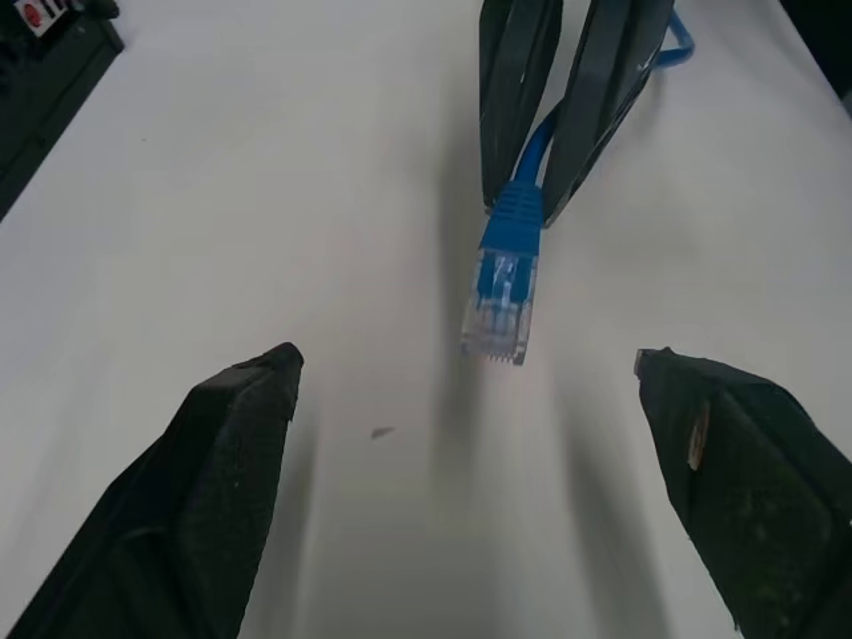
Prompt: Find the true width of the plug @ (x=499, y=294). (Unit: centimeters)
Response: 1.1 centimeters

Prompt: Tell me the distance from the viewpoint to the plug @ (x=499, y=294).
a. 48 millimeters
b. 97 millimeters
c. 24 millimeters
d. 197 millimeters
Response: b. 97 millimeters

